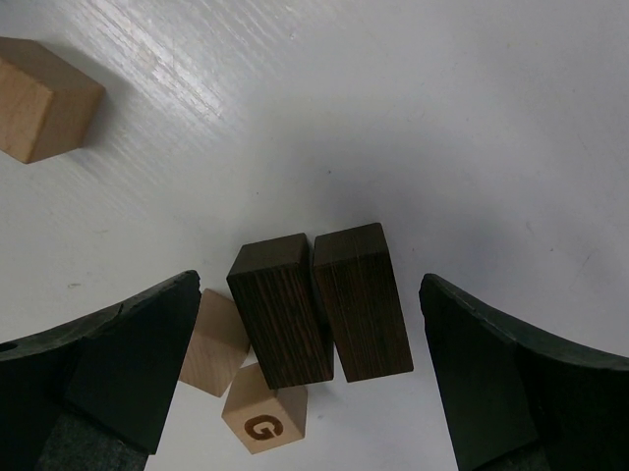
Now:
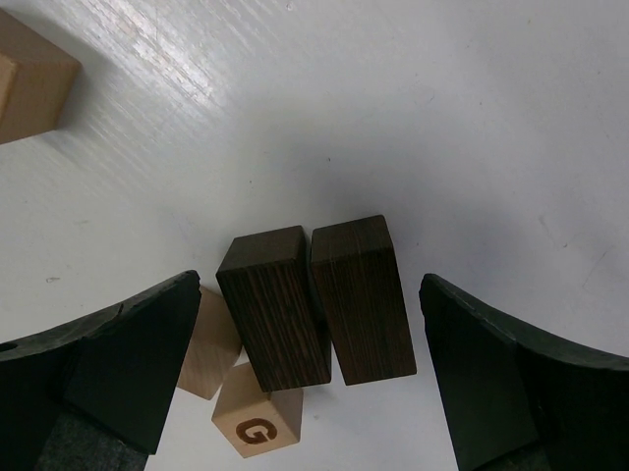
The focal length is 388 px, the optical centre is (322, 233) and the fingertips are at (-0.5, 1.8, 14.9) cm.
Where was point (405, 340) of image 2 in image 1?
[402, 340]
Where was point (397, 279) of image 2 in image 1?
[393, 281]
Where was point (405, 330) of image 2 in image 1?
[401, 329]
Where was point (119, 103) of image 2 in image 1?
[138, 123]
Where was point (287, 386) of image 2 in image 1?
[292, 383]
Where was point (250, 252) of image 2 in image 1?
[257, 257]
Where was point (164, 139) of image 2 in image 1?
[179, 155]
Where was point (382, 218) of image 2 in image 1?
[379, 226]
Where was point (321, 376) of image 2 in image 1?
[324, 373]
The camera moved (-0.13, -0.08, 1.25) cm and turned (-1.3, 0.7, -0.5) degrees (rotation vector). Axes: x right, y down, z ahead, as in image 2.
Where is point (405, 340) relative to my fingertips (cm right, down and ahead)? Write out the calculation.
In image 1: (402, 340)
Lens distortion: small
With the camera's turn undone = (402, 340) rotated by (1.3, -0.7, 0.5) degrees = (396, 331)
Shift in x = 396 - 405 = -9 px, too small to triangulate
Depth ≈ 14.5 cm
Right of the camera = (x - centre x) × depth / focal length = (405 - 322) × 14.5 / 388 = 3.1 cm
Down from the camera = (y - centre y) × depth / focal length = (340 - 233) × 14.5 / 388 = 4.0 cm
Offset = (right, down, depth) - fingertips = (3.1, 4.0, 14.5) - (-0.5, 1.8, 14.9) = (3.6, 2.2, -0.4) cm
Between the fingers? maybe
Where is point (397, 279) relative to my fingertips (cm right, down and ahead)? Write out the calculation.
In image 1: (393, 281)
Lens distortion: small
With the camera's turn undone = (393, 281) rotated by (1.3, -0.7, 0.5) degrees = (388, 273)
Shift in x = 388 - 397 = -9 px, too small to triangulate
Depth ≈ 13.3 cm
Right of the camera = (x - centre x) × depth / focal length = (397 - 322) × 13.3 / 388 = 2.6 cm
Down from the camera = (y - centre y) × depth / focal length = (279 - 233) × 13.3 / 388 = 1.6 cm
Offset = (right, down, depth) - fingertips = (2.6, 1.6, 13.3) - (-0.5, 1.8, 14.9) = (3.1, -0.2, -1.6) cm
Between the fingers? maybe
